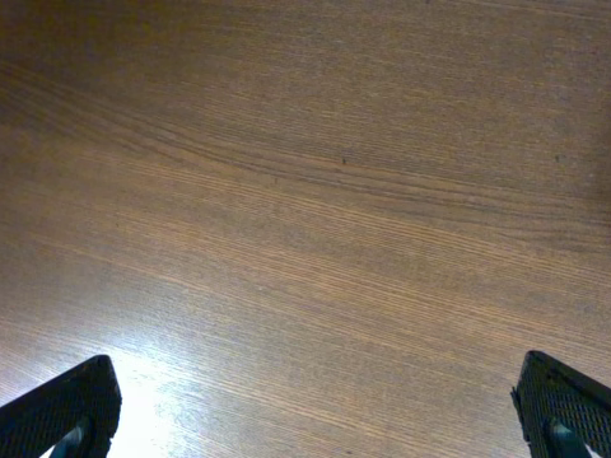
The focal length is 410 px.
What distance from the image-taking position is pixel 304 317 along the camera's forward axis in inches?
13.04

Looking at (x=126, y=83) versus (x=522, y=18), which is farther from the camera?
(x=126, y=83)

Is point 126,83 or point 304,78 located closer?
point 304,78

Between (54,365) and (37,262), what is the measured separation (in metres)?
0.098

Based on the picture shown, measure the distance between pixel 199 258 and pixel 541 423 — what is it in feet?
1.012

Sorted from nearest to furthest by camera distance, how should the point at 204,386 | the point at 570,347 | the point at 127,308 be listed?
the point at 570,347, the point at 204,386, the point at 127,308

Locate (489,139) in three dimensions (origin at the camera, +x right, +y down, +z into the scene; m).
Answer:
(0.138, -0.067, 0.305)

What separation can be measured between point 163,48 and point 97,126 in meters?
0.095

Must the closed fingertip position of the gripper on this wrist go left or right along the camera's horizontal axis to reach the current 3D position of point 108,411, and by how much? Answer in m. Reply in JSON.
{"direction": "left", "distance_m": 0.047}

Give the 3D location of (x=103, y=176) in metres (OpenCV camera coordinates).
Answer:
(-0.186, -0.049, 0.388)

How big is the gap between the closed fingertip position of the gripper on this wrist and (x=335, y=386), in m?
0.244

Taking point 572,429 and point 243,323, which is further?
point 243,323

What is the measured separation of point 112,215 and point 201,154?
102 millimetres

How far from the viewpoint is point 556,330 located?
0.284 metres

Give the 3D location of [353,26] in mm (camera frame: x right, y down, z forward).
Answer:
(39, -167, 337)

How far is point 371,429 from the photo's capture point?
313 mm

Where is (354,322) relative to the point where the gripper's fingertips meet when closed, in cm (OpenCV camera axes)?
(3.6, 3.9, 22.6)

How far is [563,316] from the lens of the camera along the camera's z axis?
0.932 ft

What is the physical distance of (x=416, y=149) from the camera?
0.317m

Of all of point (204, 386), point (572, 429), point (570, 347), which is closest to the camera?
point (572, 429)

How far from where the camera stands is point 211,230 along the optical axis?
0.357m

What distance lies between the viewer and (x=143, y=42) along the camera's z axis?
1.272ft

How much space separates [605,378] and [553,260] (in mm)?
87

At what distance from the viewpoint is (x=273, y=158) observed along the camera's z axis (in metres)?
0.347

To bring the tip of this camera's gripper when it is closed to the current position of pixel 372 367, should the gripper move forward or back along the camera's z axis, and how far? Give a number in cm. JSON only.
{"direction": "forward", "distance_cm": 22.0}

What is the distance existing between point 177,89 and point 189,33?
0.052 m

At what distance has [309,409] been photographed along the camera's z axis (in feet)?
1.069
